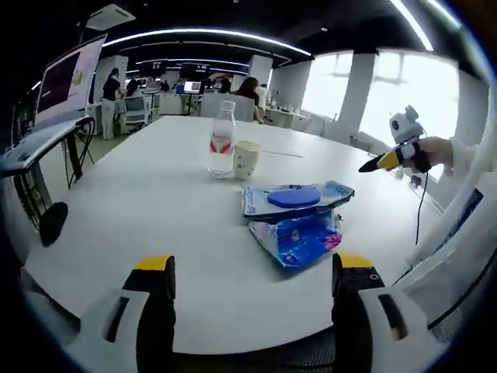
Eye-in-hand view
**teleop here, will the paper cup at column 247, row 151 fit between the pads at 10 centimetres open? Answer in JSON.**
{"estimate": true}

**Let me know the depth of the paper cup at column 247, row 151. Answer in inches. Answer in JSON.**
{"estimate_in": 13.8}

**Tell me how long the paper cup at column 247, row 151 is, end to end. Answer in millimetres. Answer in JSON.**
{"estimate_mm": 96}

